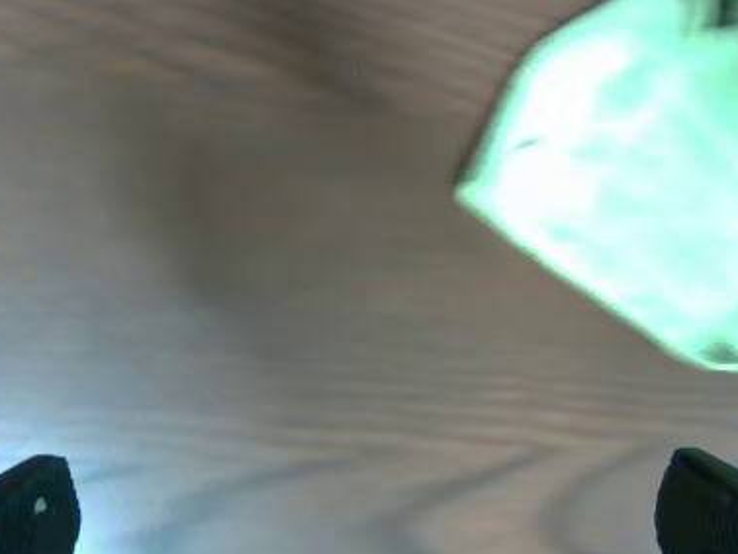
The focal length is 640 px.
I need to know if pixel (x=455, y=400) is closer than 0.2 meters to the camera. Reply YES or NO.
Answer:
NO
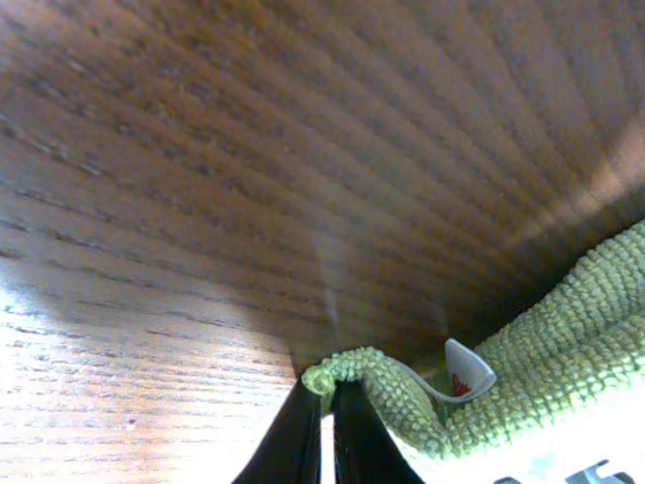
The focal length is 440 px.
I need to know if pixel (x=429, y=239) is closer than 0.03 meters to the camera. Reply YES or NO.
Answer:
NO
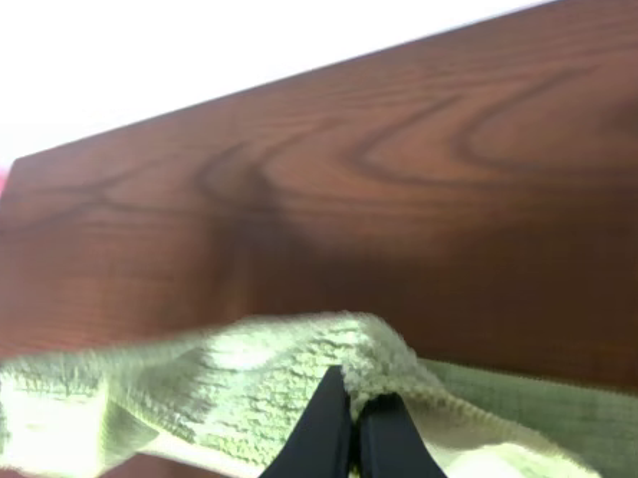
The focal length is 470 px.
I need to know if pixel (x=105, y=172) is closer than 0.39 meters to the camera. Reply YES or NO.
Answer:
NO
